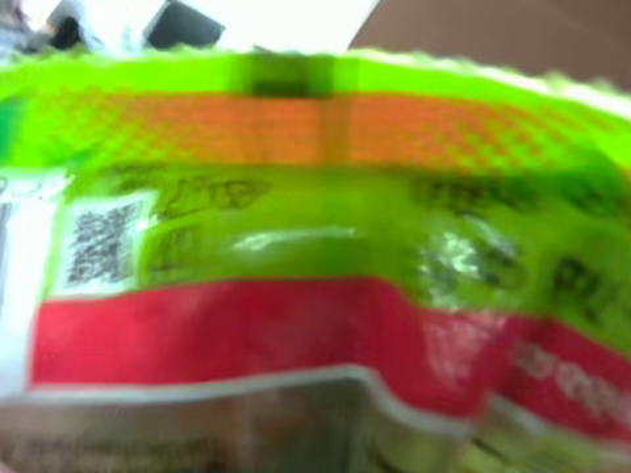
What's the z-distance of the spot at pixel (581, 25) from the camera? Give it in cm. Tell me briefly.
Roughly 63.2 cm.
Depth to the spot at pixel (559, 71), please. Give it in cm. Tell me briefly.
Looks like 64.3 cm.
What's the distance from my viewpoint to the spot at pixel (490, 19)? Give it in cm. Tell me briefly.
The camera is 67.7 cm from the spot at pixel (490, 19).
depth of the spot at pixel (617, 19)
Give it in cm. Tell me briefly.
It's 61.7 cm away.
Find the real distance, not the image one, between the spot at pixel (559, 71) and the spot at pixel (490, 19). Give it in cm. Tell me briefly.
It comes to 13.3 cm.
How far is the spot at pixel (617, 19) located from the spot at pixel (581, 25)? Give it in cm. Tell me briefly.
Somewhere around 4.1 cm.
